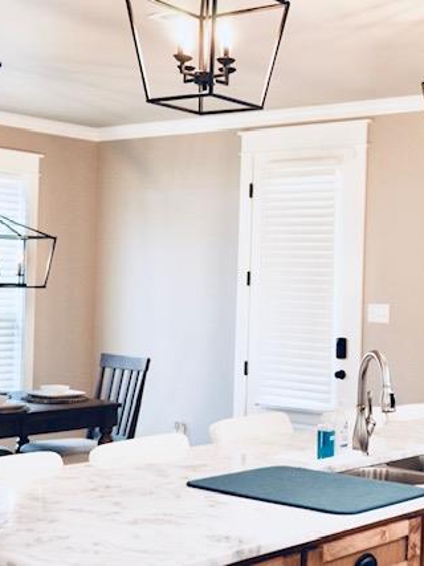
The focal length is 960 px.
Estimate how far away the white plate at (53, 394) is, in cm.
550.8
